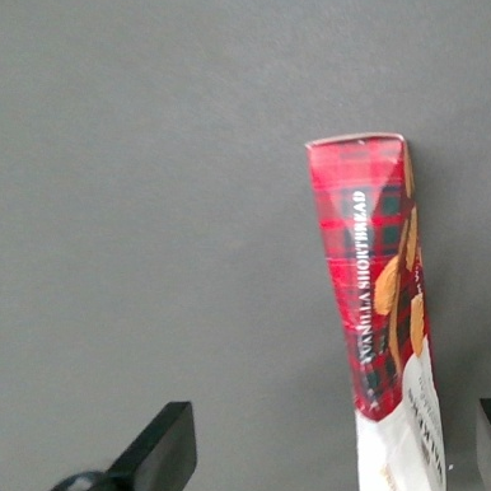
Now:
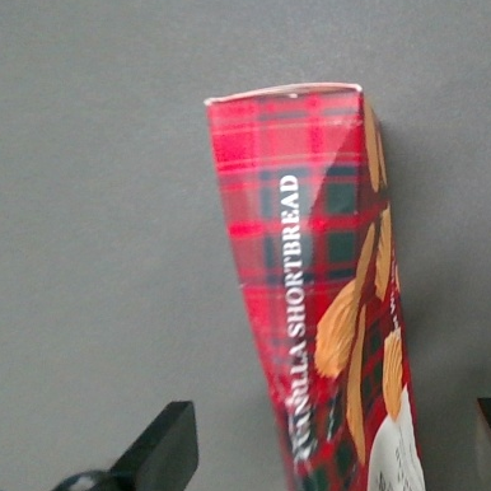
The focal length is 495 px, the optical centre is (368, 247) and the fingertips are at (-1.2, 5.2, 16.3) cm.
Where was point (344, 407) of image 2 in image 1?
[388, 338]
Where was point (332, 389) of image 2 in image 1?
[383, 323]
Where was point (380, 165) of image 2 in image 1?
[411, 178]
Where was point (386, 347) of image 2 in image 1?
[412, 306]
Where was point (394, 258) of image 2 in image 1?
[419, 242]
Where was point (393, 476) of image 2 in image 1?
[417, 394]
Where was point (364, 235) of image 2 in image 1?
[402, 227]
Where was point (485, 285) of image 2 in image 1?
[486, 262]
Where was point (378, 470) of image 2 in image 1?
[408, 385]
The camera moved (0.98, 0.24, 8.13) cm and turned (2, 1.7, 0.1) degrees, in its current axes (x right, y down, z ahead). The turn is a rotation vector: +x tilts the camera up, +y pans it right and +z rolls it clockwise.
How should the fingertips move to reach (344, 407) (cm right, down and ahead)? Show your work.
In image 1: (388, 338)
Lens distortion: small
Corrected for the turn = (388, 338) rotated by (-2, -1.7, -0.1) degrees = (374, 356)
Parallax in y = 356 - 407 = -51 px
Pixels from centre = 356 - 247 = 109 px
Depth = (focal length · move down - pixels from centre · move ahead) / parallax = (495 · 0.24 - 109 · 8.13) / (-51) = (118.8 - 886.17) / (-51) = -767.37 / (-51) = 15.0 cm
Right of the camera = (x - centre x) · depth / focal length = (344 - 368) · 15.0 / 495 = -0.7 cm
Down from the camera = (y - centre y) · depth / focal length = (407 - 247) · 15.0 / 495 = 4.8 cm
Offset = (right, down, depth) - fingertips = (-0.7, 4.8, 15.0) - (-1.2, 5.2, 16.3) = (0.5, -0.4, -1.3) cm
Between the fingers? yes
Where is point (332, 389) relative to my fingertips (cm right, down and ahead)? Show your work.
In image 1: (383, 323)
Lens distortion: small
Corrected for the turn = (383, 323) rotated by (-2, -1.7, -0.1) degrees = (369, 341)
Parallax in y = 341 - 389 = -48 px
Pixels from centre = 341 - 247 = 94 px
Depth = (focal length · move down - pixels from centre · move ahead) / parallax = (495 · 0.24 - 94 · 8.13) / (-48) = (118.8 - 764.22) / (-48) = -645.42 / (-48) = 13.4 cm
Right of the camera = (x - centre x) · depth / focal length = (332 - 368) · 13.4 / 495 = -1.0 cm
Down from the camera = (y - centre y) · depth / focal length = (389 - 247) · 13.4 / 495 = 3.8 cm
Offset = (right, down, depth) - fingertips = (-1.0, 3.8, 13.4) - (-1.2, 5.2, 16.3) = (0.2, -1.4, -2.9) cm
Between the fingers? no
